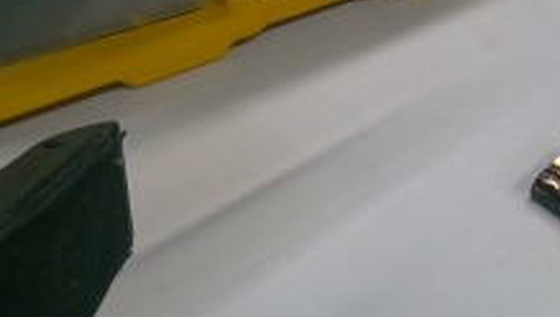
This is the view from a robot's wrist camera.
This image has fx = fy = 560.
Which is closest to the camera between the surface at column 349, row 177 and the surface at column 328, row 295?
surface at column 328, row 295
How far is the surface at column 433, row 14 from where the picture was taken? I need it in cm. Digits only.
34.8
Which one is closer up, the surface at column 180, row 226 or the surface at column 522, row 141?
surface at column 180, row 226
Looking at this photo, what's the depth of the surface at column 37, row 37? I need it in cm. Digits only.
25.1
